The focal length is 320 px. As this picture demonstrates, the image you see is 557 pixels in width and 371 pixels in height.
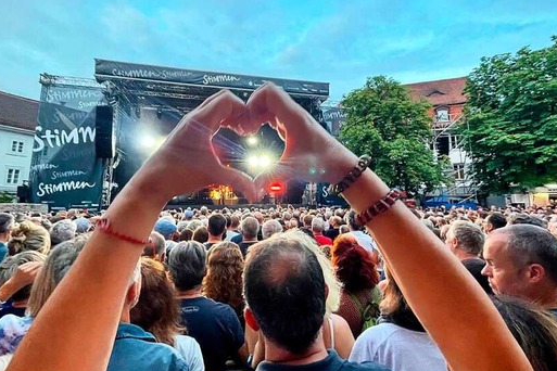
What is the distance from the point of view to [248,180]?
78 cm

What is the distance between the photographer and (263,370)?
1.19 metres

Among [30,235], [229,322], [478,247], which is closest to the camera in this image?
[229,322]

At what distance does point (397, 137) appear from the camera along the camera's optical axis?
24.1 m

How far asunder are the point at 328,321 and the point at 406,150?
2301 cm

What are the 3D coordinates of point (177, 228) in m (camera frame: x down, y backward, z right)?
(0.93, -7.08, -2.18)

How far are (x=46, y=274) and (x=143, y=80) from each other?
15.8 m

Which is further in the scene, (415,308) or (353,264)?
(353,264)

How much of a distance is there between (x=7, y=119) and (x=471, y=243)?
4417 centimetres

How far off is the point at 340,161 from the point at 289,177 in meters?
0.14

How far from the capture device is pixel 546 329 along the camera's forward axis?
1021 millimetres

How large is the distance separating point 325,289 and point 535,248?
1527 millimetres

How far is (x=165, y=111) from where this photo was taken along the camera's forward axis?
19.0 metres

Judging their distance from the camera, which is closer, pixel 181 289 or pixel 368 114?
pixel 181 289

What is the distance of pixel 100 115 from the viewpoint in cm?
1573

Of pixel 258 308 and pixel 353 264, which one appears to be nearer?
pixel 258 308

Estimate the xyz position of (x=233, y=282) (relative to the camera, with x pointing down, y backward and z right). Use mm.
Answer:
(1014, -3361, -460)

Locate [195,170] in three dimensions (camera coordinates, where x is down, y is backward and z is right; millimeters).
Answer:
(-31, -702, -176)

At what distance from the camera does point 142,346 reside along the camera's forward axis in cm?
141

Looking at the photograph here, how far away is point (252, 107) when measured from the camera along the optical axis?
786 millimetres

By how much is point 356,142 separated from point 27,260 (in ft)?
75.2

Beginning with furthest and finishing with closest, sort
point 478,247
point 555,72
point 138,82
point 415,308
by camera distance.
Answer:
point 555,72, point 138,82, point 478,247, point 415,308

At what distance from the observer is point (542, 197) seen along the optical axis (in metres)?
19.7
